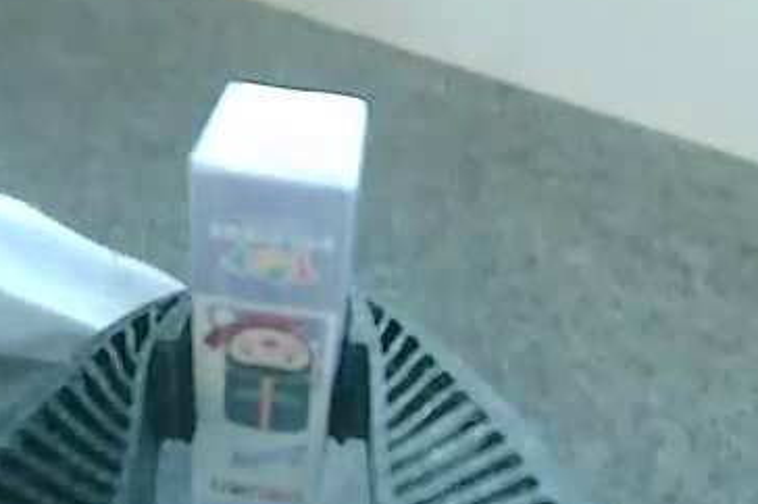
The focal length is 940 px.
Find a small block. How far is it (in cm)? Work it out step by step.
Pixel: (275, 303)
Edge pixels: (191, 307), (347, 321)
Apparent size = sqrt((347 - 191)^2 + (321 - 307)^2) = 157 px
Actual size: about 1.9 cm
Depth = focal length * actual size / apparent size = 940 * 1.9 / 157 = 11.4 cm
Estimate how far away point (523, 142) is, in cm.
45.6
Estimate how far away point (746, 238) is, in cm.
39.5
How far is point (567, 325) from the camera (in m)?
0.35
